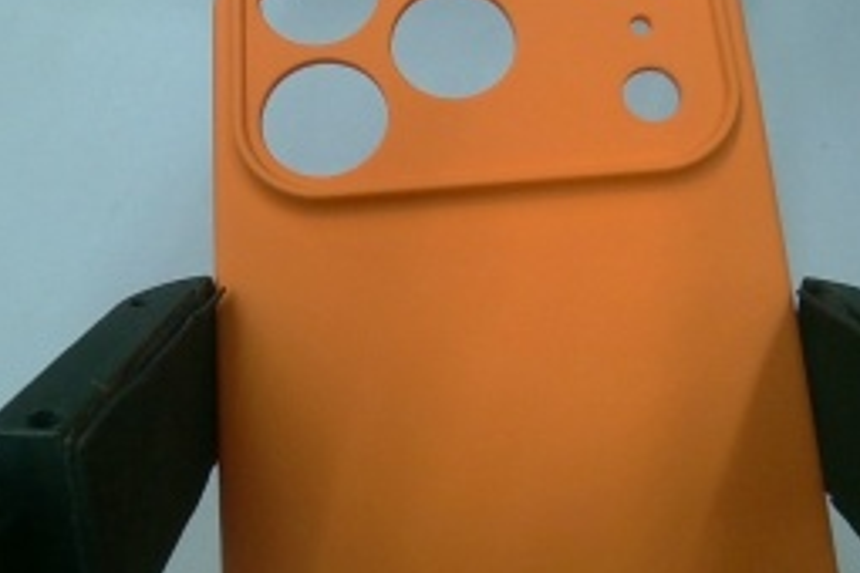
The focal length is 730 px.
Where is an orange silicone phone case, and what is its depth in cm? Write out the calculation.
Location: (521, 480)
Opposite edges: (229, 297), (788, 280)
Apparent size = √((788 − 229)² + (297 − 280)²) = 559 px
True size ≈ 6.7 cm
Depth = focal length × true size / apparent size = 730 × 6.7 / 559 = 8.7 cm
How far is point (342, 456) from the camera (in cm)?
8.5
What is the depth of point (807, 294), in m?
0.086
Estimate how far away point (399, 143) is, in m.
0.090
